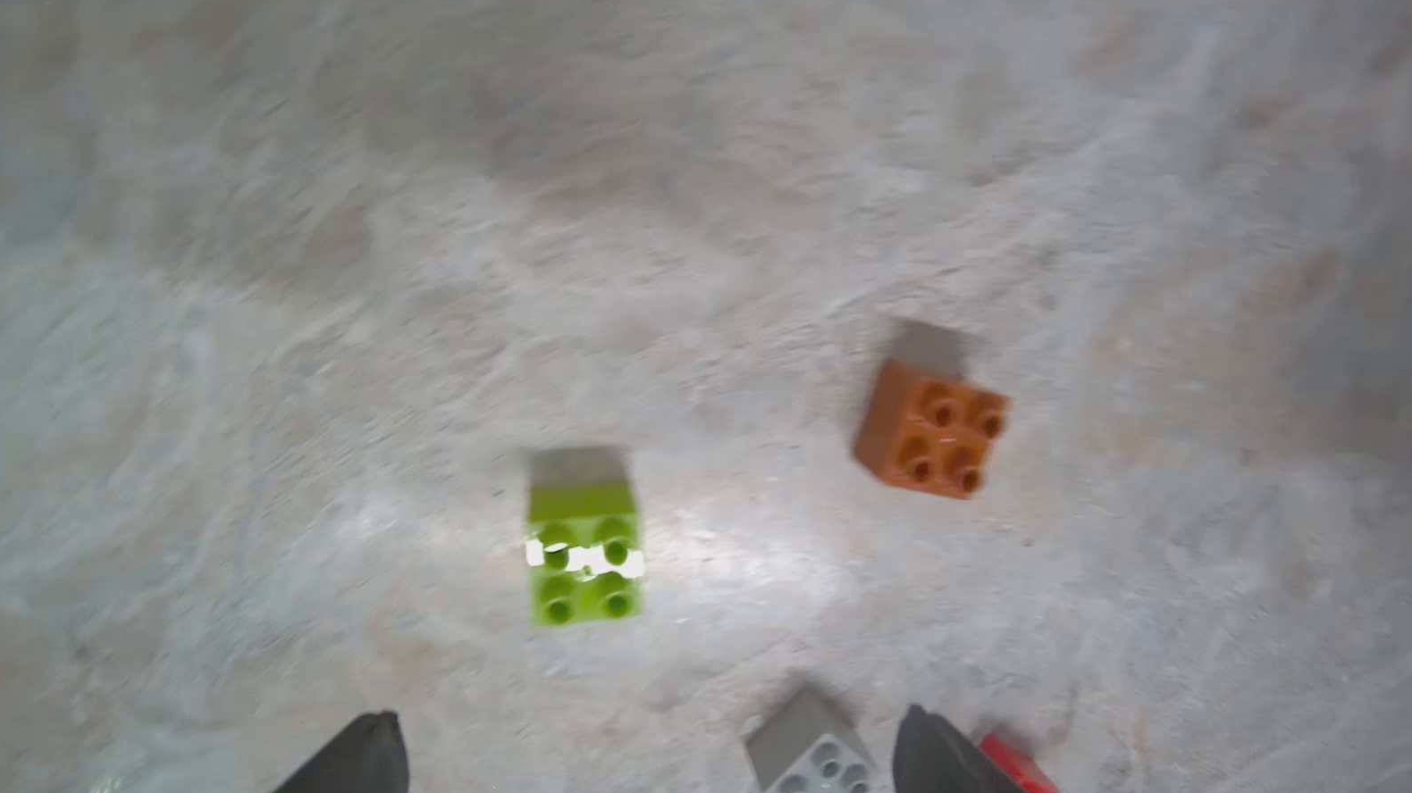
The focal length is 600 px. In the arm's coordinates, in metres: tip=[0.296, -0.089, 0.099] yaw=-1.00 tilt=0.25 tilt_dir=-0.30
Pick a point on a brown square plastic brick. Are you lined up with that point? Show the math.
Brown square plastic brick: at (937, 422)
Where the gripper would land: (601, 512)
Error right in the picture ≈ 0.095 m
Error up in the picture ≈ 0.020 m
Picture right, in the arm's axes = (cos(yaw), sin(yaw)) = (cos(-1.00), sin(-1.00)) = (0.540, -0.841)
Picture up, in the arm's axes = (-sin(yaw), cos(yaw)) = (0.841, 0.540)
Move = error right · picture right + error up · picture up = 0.095 · (0.540, -0.841) + 0.020 · (0.841, 0.540) = (0.068, -0.069) m
New position = tip + move = (0.296, -0.089) + (0.068, -0.069) = (0.364, -0.158) m
Length of the move = √(0.068² + (-0.069)²) = 0.097 m
Lined up (within 0.02 m)? 0.097 ≥ 0.02, so no
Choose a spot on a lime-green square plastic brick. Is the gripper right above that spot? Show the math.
Lime-green square plastic brick: at (584, 527)
Where the gripper would land: (601, 512)
Error right in the picture ≈ -0.004 m
Error up in the picture ≈ -0.004 m
Picture right, in the arm's axes = (cos(yaw), sin(yaw)) = (cos(-1.00), sin(-1.00)) = (0.540, -0.841)
Picture up, in the arm's axes = (-sin(yaw), cos(yaw)) = (0.841, 0.540)
Move = error right · picture right + error up · picture up = -0.004 · (0.540, -0.841) + (-0.004) · (0.841, 0.540) = (-0.006, 0.001) m
New position = tip + move = (0.296, -0.089) + (-0.006, 0.001) = (0.290, -0.088) m
Length of the move = √((-0.006)² + 0.001²) = 0.006 m
Lined up (within 0.02 m)? 0.006 < 0.02, so yes
